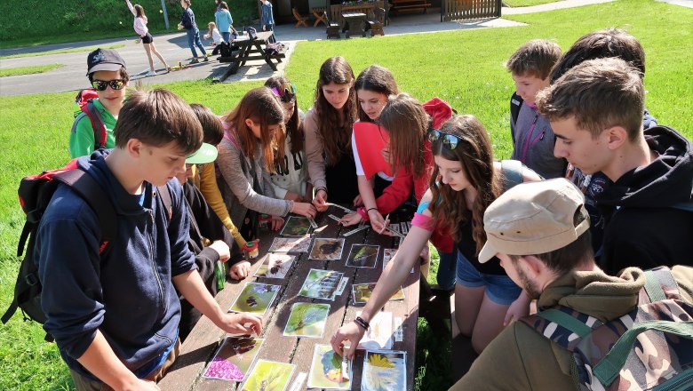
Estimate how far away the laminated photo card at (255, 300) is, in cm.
263.1
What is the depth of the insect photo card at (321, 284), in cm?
272.5
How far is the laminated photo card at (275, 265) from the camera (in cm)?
293.9
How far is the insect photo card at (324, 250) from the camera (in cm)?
309.8
